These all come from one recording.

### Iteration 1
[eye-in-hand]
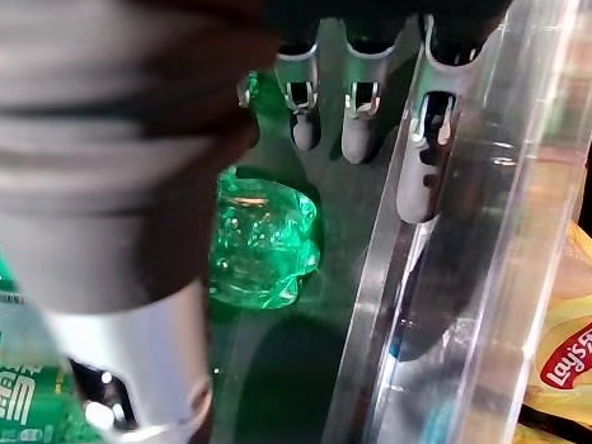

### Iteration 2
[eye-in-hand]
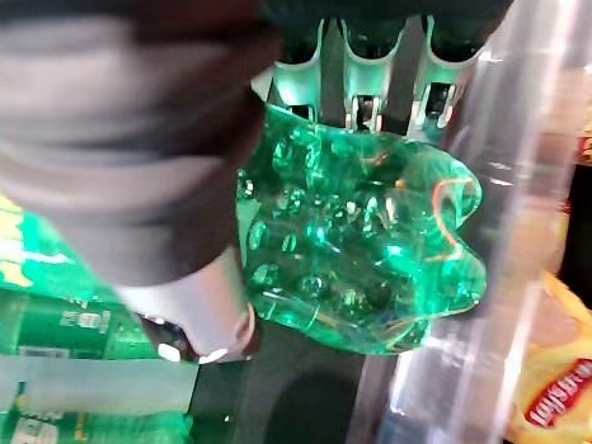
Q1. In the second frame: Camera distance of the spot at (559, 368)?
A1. 13.0 inches.

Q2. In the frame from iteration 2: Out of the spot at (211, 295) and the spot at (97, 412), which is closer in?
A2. The spot at (211, 295).

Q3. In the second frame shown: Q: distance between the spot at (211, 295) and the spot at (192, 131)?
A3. 1.4 inches.

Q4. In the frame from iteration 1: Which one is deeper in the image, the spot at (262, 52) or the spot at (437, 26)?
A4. The spot at (437, 26).

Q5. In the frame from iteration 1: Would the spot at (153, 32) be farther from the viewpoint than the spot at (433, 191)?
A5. Nope.

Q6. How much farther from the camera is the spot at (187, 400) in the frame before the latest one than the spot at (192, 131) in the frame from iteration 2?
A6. 1.1 inches.

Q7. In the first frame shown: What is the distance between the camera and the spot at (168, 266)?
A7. 2.6 inches.

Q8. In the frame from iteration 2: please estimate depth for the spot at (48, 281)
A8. 4.3 inches.

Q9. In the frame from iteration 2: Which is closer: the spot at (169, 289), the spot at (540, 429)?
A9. The spot at (169, 289).

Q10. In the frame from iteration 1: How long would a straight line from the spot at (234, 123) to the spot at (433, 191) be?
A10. 3.8 inches.

